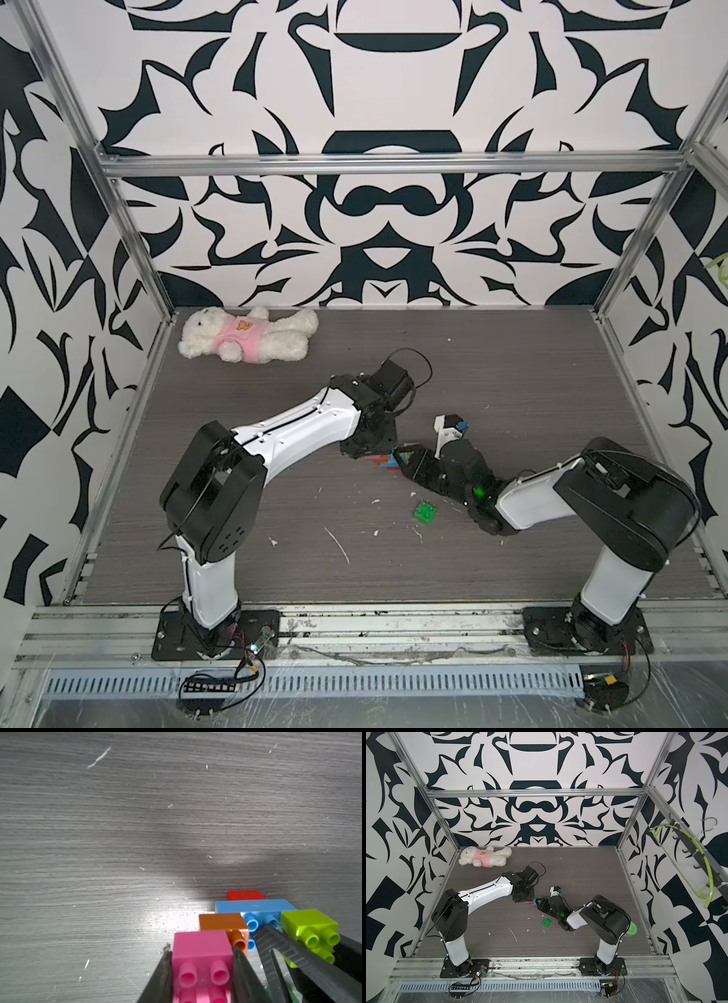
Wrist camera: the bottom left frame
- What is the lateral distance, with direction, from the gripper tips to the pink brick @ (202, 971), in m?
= right: 0.001
